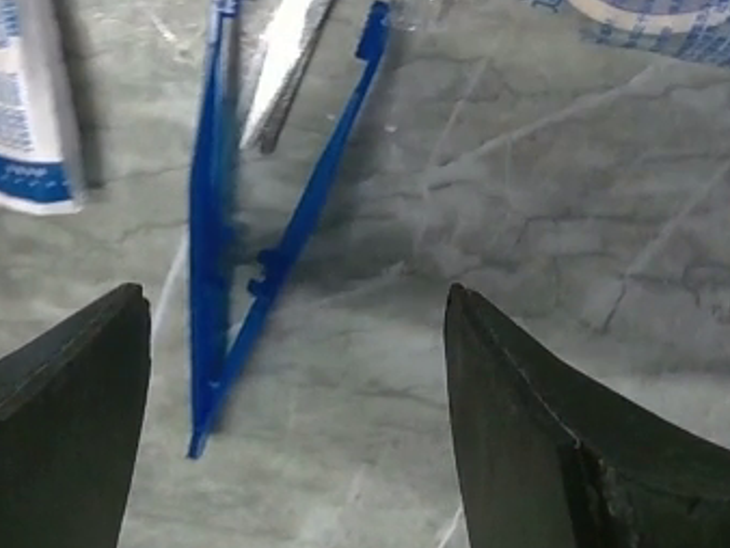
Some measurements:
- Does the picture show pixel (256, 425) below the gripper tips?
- Yes.
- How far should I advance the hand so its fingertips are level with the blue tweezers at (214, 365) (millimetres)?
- Approx. 5mm.
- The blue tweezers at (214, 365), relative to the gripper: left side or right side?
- Left!
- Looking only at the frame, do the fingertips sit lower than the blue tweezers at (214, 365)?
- No.
